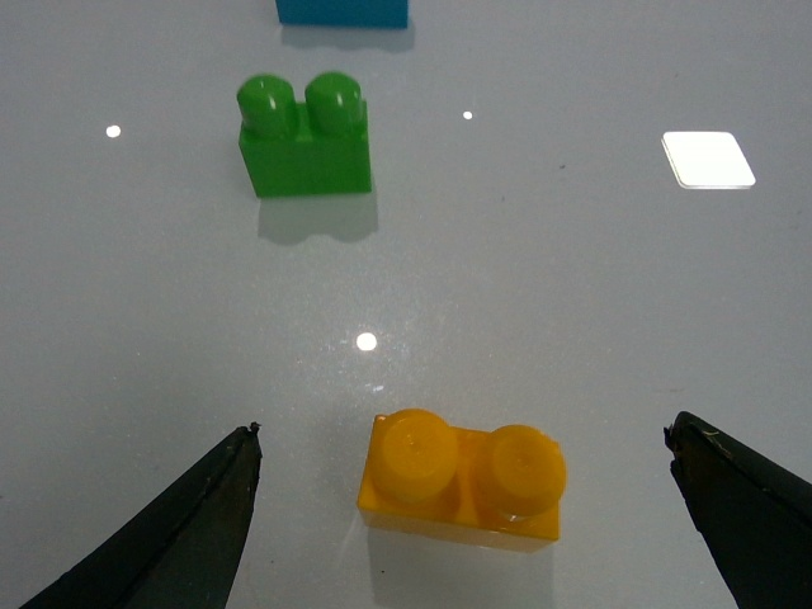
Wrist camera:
Looking at this wrist-camera photo, should the end effector go up or down to be pointed right at the small plastic yellow block located at (x=461, y=480)? Answer: down
For alignment with the small plastic yellow block located at (x=461, y=480), what lateral step should the arm take? I need it in cm. Use signs: + is right. Answer: +0.8
I want to know how far the small plastic yellow block located at (x=461, y=480) is from the camera. I need it in cm. Answer: 15.6
